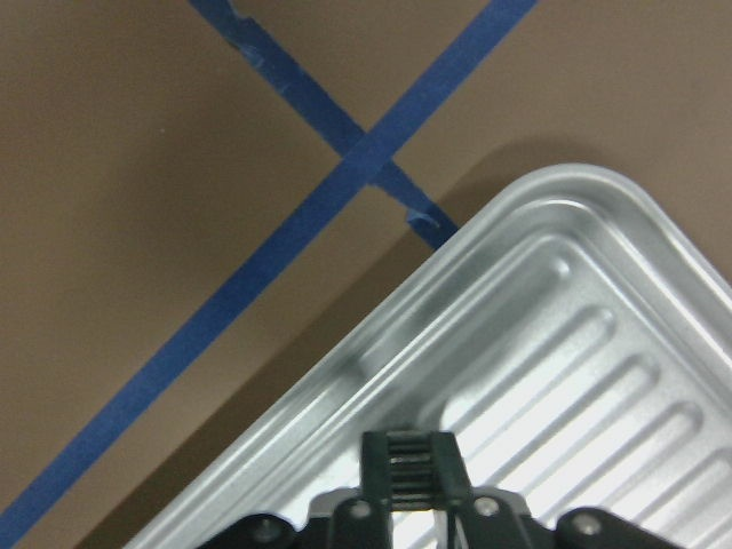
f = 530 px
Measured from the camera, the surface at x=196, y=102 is 156 mm away.
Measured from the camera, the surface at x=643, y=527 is 165 mm away.
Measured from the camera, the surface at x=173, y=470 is 167 mm away.
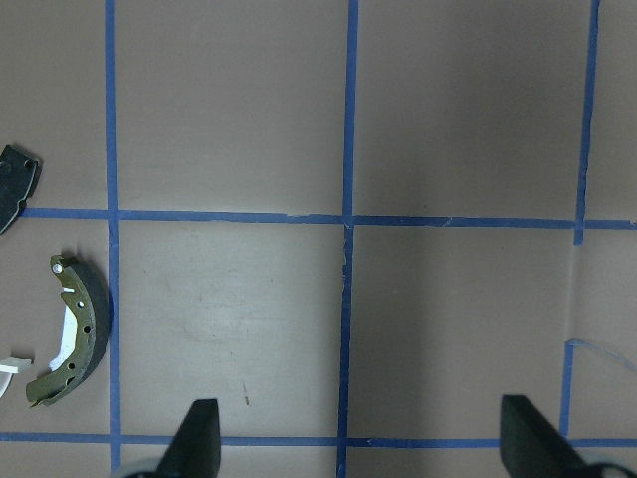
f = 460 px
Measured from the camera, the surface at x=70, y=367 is 465 mm away.
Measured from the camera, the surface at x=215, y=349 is 486 mm away.
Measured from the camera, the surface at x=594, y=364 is 497 mm away.
